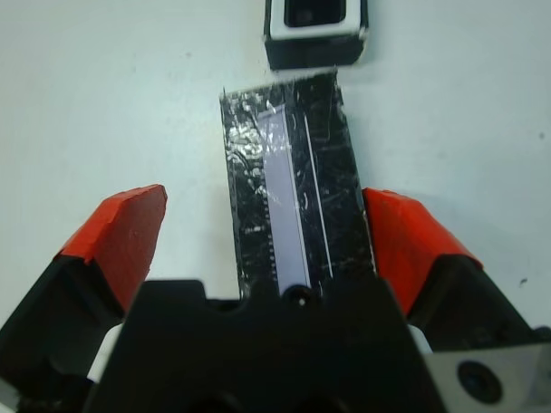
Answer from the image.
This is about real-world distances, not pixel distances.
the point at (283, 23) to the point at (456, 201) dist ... 12.0 centimeters.
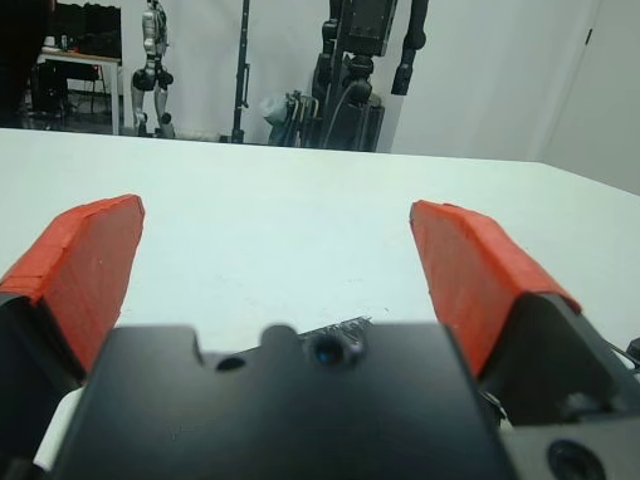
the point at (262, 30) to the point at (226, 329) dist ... 292.1 centimeters.
